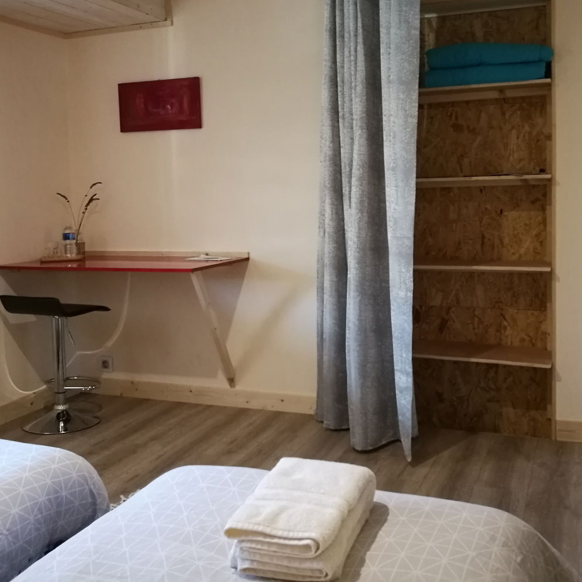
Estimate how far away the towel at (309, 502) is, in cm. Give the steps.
Edges: (224, 533), (374, 474)
Physical span ≈ 31.0 cm
Apparent span = √((374 - 224)² + (533 - 474)²) = 161 px
Focal length ≈ 730 px
Depth = focal length · physical span / apparent span = 730 · 31.0 / 161 = 140.6 cm
